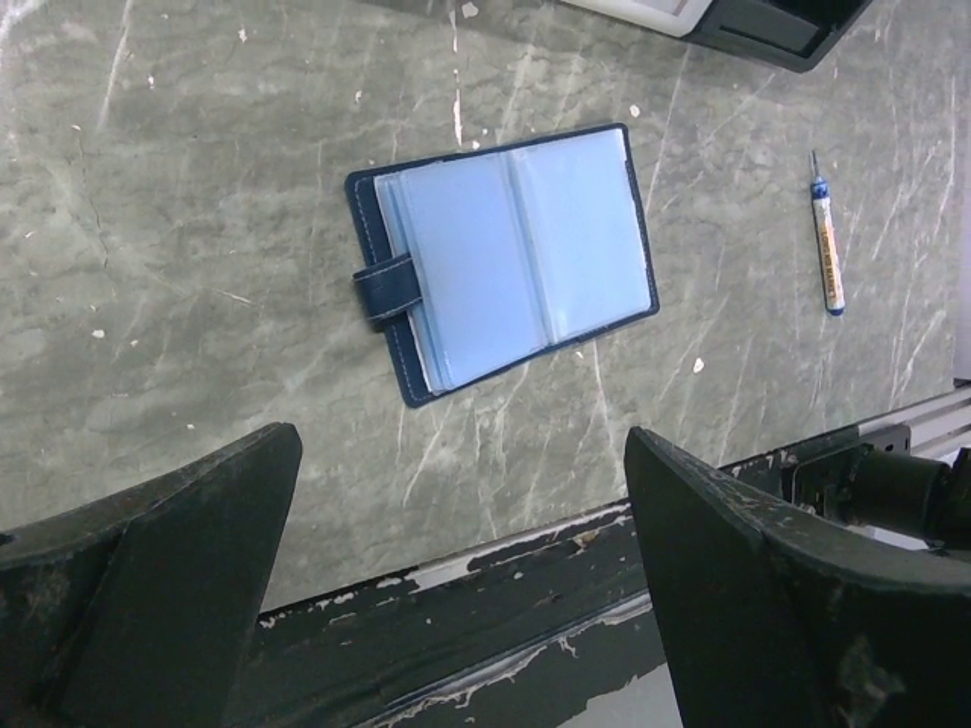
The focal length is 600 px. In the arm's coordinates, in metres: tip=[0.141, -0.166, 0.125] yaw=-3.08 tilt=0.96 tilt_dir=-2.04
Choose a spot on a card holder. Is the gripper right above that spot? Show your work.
Card holder: at (509, 258)
Going straight down, the gripper lands at: (324, 395)
Error right in the image ≈ 0.084 m
Error up in the image ≈ 0.059 m
Image right, in the arm's axes = (cos(yaw), sin(yaw)) = (cos(-3.08), sin(-3.08)) = (-0.998, -0.062)
Image up, in the arm's axes = (-sin(yaw), cos(yaw)) = (0.062, -0.998)
Move = error right × image right + error up × image up = 0.084 × (-0.998, -0.062) + 0.059 × (0.062, -0.998) = (-0.080, -0.064) m
Target = tip + move = (0.141, -0.166) + (-0.080, -0.064) = (0.061, -0.230) m
Distance to move = √((-0.080)² + (-0.064)²) = 0.102 m
Lined up (within 0.02 m)? 0.102 ≥ 0.02, so no
